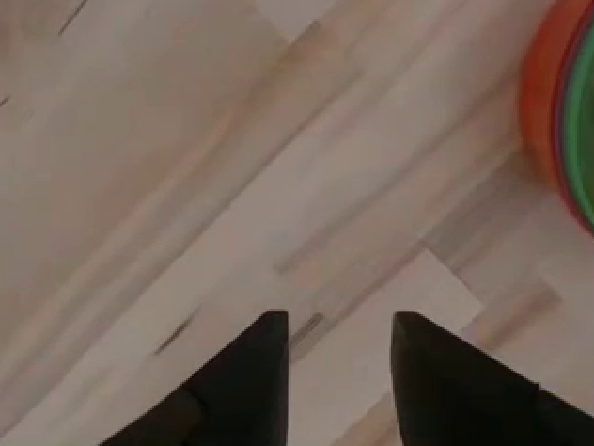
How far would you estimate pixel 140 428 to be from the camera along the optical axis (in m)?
0.065

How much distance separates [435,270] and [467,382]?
0.611ft

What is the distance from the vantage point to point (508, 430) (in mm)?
64

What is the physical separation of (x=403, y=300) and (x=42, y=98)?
0.164 m

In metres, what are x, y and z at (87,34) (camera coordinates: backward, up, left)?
(-0.215, 0.066, 0.074)

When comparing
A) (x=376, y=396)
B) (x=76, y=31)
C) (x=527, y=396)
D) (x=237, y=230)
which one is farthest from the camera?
(x=376, y=396)

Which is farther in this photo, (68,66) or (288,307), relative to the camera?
(288,307)

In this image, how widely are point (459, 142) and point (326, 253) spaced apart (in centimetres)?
6.9

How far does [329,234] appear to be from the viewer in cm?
24.8

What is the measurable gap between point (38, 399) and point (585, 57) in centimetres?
24.4

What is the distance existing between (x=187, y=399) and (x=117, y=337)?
0.636ft

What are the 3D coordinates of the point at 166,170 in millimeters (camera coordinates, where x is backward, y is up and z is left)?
(-233, 20, 50)

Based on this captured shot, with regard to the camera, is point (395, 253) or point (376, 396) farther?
point (376, 396)

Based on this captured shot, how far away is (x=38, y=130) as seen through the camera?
0.734 ft

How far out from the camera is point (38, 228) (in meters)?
0.235

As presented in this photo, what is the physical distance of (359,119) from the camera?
0.771 ft

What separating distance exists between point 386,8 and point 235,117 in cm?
6.8

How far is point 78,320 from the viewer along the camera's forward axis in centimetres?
24.8

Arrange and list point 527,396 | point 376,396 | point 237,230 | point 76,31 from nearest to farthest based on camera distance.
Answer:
point 527,396
point 76,31
point 237,230
point 376,396

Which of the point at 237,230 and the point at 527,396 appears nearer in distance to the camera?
the point at 527,396

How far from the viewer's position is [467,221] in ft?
0.829

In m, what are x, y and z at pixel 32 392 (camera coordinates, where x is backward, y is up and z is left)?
(-0.256, -0.072, 0.113)

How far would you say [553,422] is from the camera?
0.216ft
